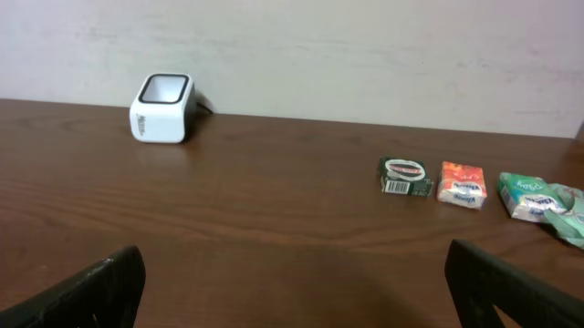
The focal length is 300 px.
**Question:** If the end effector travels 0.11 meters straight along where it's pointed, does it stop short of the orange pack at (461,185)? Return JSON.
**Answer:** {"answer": true}

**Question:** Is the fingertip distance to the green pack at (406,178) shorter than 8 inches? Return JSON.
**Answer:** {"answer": false}

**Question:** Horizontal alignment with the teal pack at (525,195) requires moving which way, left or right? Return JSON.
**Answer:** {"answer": "right"}

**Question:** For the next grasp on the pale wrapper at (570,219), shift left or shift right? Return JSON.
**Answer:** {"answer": "right"}

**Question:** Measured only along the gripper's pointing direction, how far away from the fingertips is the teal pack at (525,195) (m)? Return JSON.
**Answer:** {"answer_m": 0.249}

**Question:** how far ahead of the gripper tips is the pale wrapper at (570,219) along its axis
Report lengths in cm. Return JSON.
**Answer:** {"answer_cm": 21.5}

